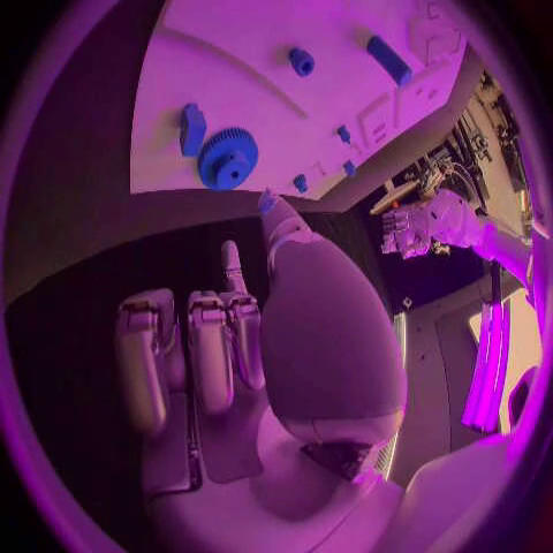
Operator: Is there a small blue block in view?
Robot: yes
